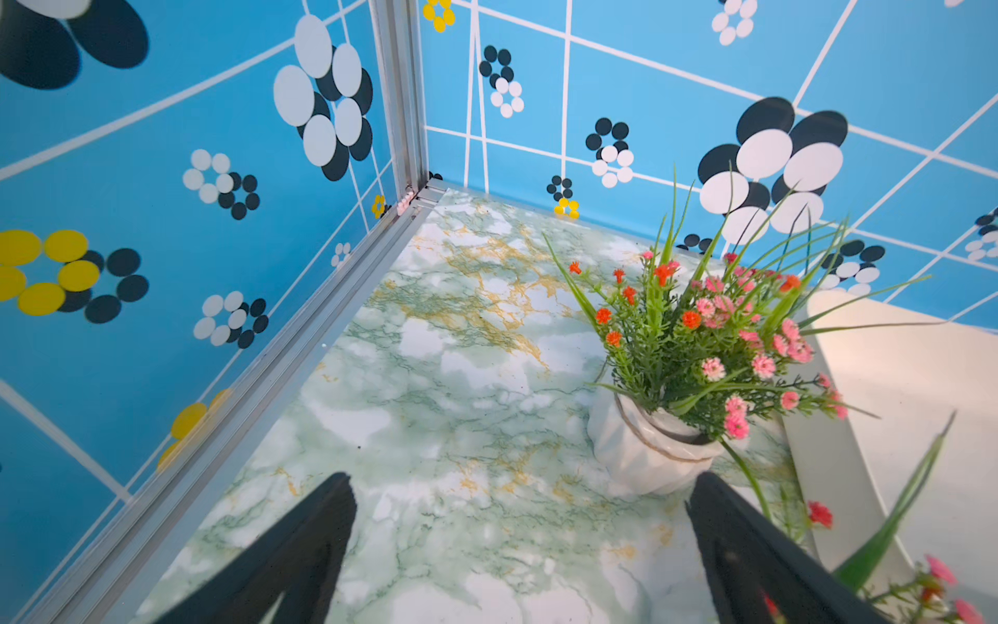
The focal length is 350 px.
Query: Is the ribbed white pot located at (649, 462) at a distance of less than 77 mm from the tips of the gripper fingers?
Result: No.
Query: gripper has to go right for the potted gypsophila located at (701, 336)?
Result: Yes.
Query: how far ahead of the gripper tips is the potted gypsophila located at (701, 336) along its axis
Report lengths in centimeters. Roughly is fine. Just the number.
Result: 10
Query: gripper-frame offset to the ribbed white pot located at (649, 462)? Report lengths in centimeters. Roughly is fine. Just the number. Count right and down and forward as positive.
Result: 9, 11, 10
